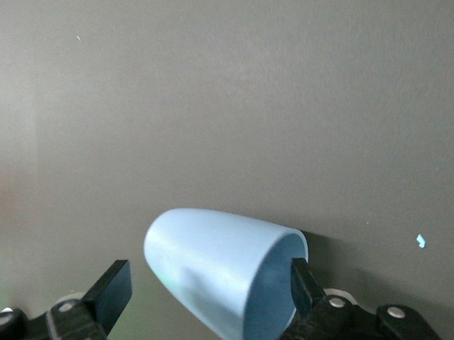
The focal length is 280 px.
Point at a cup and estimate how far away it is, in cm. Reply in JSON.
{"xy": [223, 262], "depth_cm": 15.6}
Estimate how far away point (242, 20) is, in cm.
21.4
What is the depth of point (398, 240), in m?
0.164
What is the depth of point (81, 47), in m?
0.343
